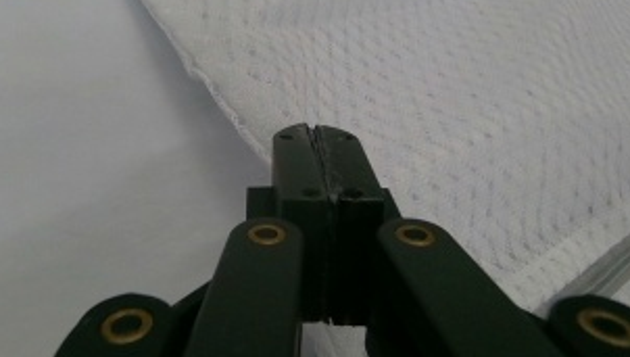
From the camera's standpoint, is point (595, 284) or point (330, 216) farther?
point (595, 284)

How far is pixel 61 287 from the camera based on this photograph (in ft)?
0.405

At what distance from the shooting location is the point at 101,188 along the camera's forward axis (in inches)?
5.44

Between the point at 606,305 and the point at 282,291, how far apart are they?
0.044m

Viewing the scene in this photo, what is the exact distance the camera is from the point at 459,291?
0.217ft

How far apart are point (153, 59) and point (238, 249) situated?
0.117 meters

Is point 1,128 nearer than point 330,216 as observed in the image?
No

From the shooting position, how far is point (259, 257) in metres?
0.071

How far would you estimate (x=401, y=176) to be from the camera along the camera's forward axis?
0.177 m

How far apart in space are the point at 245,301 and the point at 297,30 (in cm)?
15.1

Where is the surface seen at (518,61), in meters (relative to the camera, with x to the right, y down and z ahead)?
(0.094, -0.055, 0.218)

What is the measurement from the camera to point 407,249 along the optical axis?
0.075m

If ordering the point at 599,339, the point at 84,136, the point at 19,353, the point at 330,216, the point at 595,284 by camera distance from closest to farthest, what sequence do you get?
1. the point at 599,339
2. the point at 330,216
3. the point at 19,353
4. the point at 84,136
5. the point at 595,284

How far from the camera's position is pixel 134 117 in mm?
152

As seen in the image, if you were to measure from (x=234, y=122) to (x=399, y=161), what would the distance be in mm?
65

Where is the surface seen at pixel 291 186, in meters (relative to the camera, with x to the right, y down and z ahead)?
(-0.005, 0.002, 0.090)

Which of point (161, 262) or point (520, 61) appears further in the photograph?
point (520, 61)

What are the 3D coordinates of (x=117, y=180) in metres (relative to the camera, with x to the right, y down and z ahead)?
(-0.064, 0.001, 0.141)

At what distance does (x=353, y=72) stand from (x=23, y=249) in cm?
13.7

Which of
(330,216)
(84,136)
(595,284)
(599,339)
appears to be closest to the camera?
(599,339)

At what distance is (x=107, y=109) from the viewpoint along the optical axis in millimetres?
150

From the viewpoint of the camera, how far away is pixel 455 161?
0.186 meters

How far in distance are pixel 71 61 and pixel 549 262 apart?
7.54 inches
